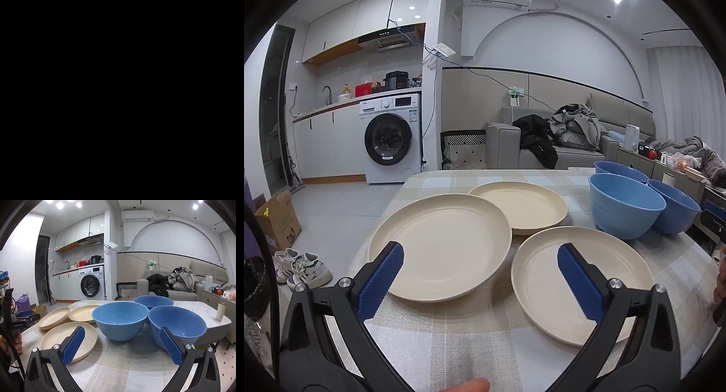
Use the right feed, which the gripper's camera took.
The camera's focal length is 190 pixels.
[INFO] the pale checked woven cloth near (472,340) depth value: 0.15 m
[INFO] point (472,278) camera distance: 0.24 m
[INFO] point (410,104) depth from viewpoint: 1.75 m
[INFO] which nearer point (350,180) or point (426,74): point (426,74)
